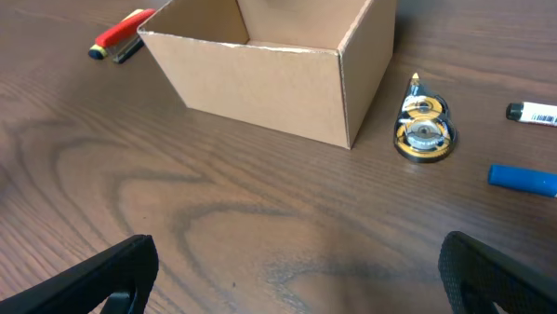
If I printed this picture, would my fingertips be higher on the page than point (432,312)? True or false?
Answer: True
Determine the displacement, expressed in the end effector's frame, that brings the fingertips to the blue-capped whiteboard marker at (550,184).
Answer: Right 0.168 m, down 0.034 m, forward 0.097 m
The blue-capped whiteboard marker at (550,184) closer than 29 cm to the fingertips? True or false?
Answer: True
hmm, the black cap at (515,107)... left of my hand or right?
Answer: Right
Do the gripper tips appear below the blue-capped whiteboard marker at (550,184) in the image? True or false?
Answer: True
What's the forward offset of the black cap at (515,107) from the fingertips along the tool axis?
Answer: Approximately 0.159 m
